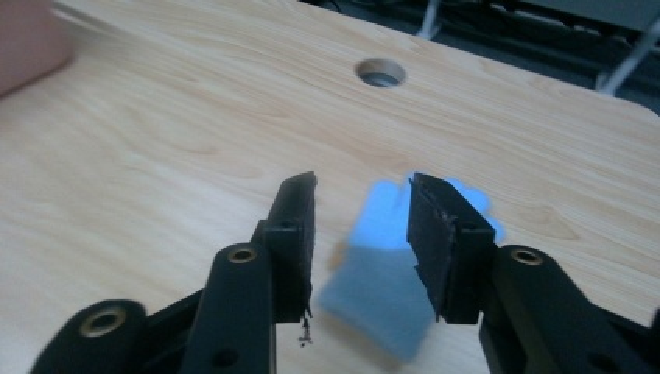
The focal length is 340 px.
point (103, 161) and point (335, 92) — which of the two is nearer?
point (103, 161)

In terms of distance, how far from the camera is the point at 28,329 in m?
0.176

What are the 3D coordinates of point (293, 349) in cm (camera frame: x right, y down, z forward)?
(-1.9, 8.5, 17.5)

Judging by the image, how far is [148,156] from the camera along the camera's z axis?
0.824 ft

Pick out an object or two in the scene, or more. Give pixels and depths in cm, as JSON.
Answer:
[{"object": "blue plush", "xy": [382, 287], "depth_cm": 17.9}]

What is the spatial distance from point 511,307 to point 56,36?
391 mm

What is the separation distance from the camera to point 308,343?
0.583 ft

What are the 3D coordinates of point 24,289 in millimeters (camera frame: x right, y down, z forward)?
(-171, 57, 188)

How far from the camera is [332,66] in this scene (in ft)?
1.090

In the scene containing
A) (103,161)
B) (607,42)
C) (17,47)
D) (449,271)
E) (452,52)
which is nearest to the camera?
(449,271)

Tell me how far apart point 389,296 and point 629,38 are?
2.001 m

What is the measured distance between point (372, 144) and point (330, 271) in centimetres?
11.3

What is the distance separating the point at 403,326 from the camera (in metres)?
0.167

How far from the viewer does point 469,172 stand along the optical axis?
256 mm

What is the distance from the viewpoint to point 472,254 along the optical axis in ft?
0.242

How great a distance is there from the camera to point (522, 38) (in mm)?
1559

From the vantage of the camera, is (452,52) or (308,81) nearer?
(308,81)

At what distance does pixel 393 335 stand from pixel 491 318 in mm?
105
